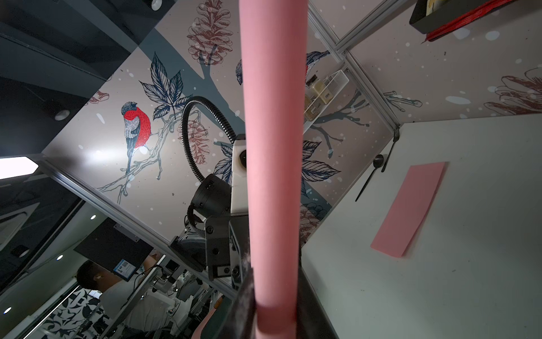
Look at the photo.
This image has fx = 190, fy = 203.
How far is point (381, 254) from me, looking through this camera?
approx. 0.523 meters
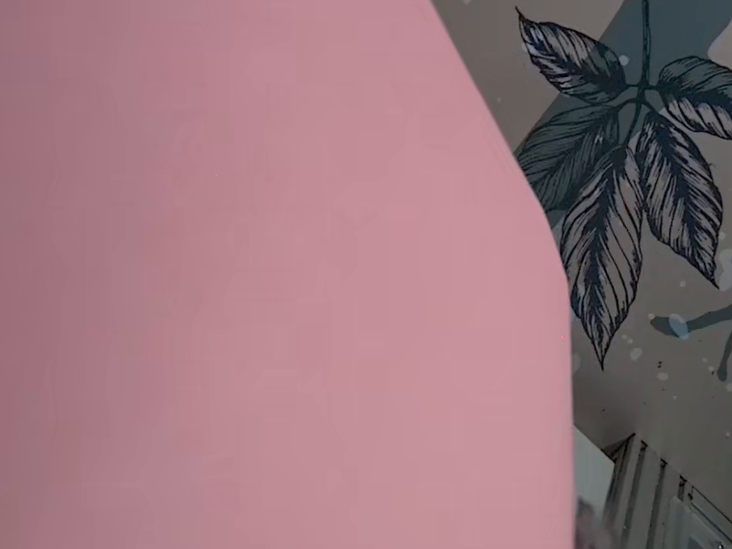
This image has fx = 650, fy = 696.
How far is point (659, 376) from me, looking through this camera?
approx. 0.683 meters
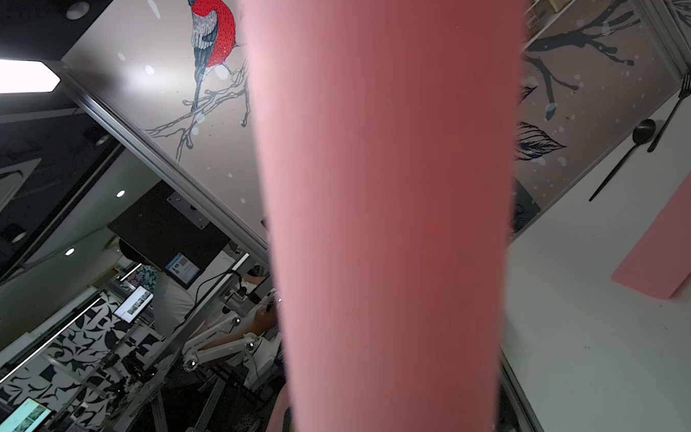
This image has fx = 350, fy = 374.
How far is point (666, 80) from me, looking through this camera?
approx. 0.715 meters
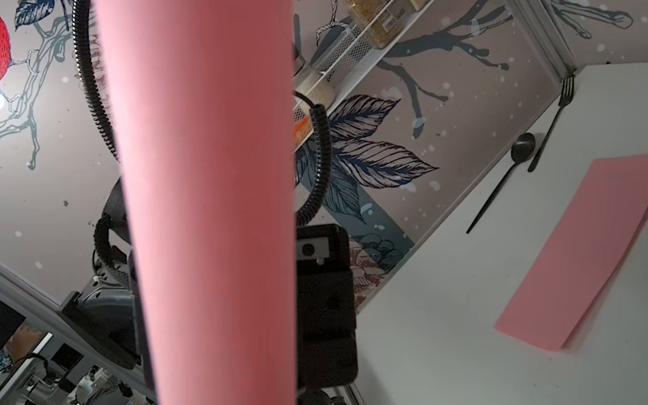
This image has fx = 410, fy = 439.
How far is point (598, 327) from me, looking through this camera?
approx. 0.499 meters
